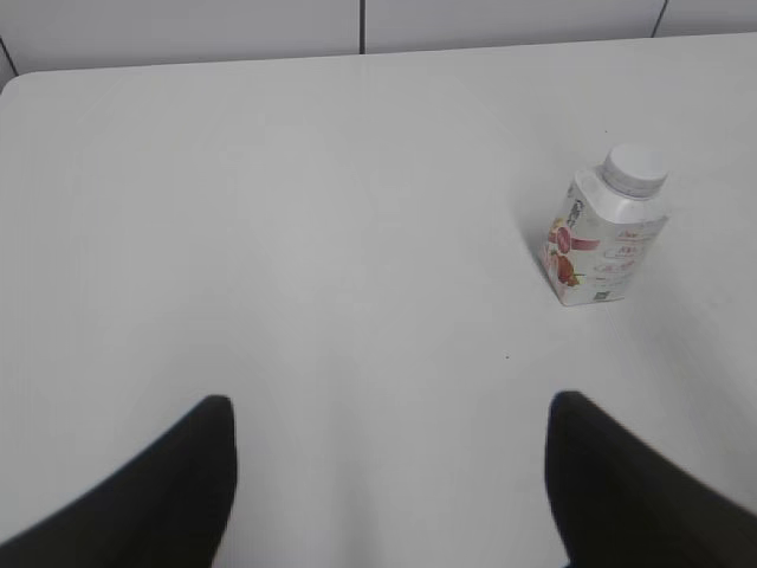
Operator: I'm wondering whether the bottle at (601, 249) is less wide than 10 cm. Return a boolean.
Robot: True
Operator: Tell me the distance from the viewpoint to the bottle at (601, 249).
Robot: ~28.0 cm.
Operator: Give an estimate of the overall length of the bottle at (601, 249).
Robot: ~9.0 cm.
